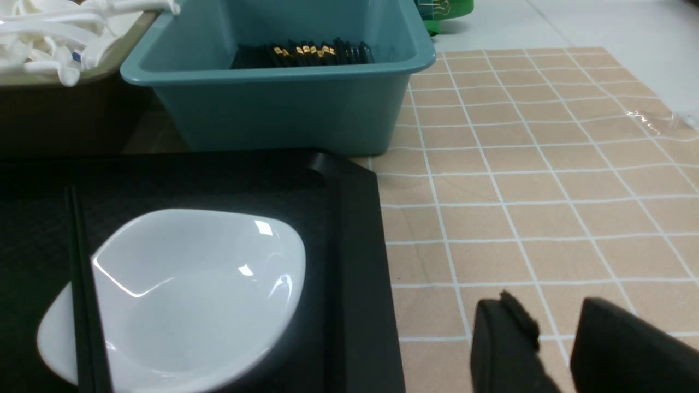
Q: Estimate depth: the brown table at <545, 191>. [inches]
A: 14.6 in
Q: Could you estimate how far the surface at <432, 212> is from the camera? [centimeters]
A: 35.4 cm
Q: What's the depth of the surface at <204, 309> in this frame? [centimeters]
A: 27.9 cm
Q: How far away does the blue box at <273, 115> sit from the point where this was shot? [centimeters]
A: 37.0 cm
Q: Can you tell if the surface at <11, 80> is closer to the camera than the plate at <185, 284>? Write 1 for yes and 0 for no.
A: 0
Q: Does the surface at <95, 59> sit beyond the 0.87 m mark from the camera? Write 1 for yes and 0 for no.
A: 0
